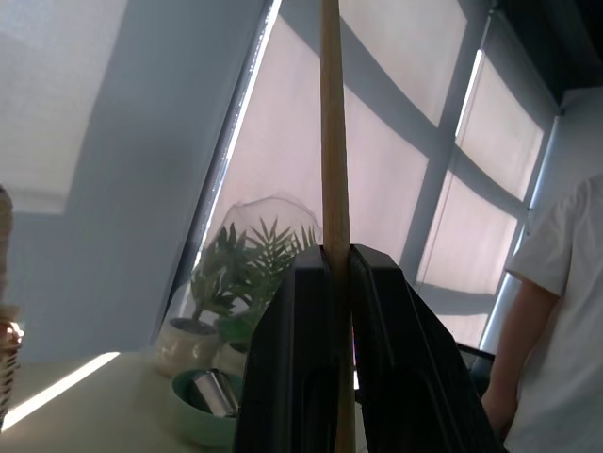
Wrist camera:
Need depth of the surface at <40, 412> from the camera.
40.5 centimeters
Which has the lower depth value, the surface at <294, 52> or the surface at <117, 80>?
the surface at <117, 80>
Check the photo: how much farther is the surface at <555, 299> than the surface at <226, 230>?
12.4 centimeters
Which is the more distant of the surface at <198, 14> and the surface at <444, 332>?
the surface at <198, 14>
distance from the surface at <294, 52> to the surface at <226, 230>?
63.4 centimeters
